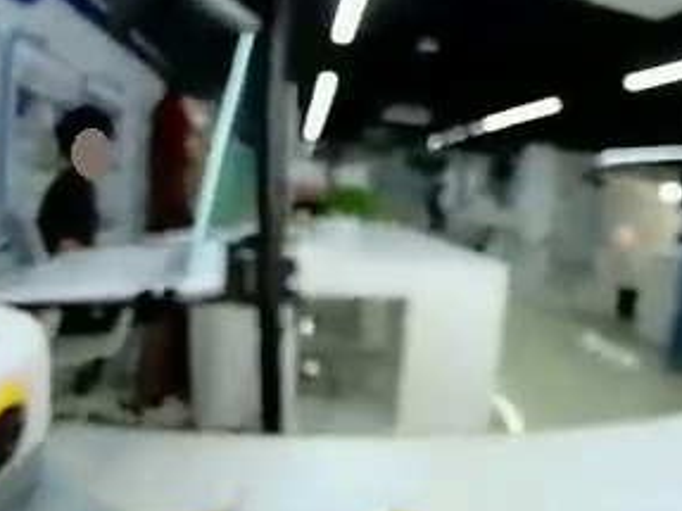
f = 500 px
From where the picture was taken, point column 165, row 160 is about 1.87 m away.
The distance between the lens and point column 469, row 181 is 5.06 m.
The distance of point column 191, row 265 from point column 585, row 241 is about 4.85 m.
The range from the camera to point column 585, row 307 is 4.52 m.
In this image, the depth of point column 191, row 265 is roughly 0.47 m.
